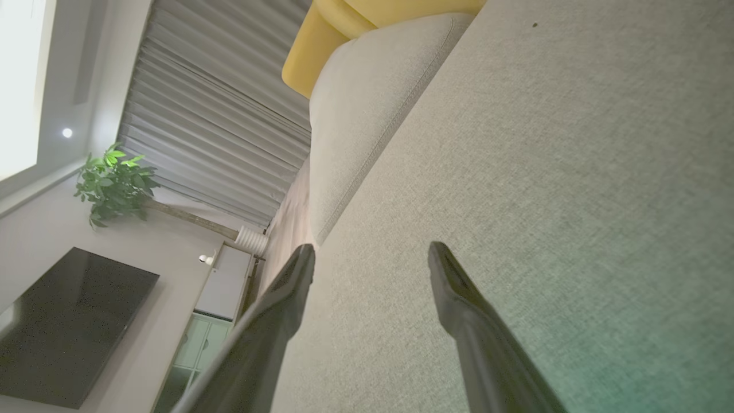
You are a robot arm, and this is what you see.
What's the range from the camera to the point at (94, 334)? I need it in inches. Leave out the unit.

77.9

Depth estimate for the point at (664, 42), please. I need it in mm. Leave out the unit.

122

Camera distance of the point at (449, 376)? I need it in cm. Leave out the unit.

14.9

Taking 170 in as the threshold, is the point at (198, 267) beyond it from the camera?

No

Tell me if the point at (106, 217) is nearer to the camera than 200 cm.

No

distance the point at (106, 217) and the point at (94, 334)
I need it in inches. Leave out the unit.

54.4

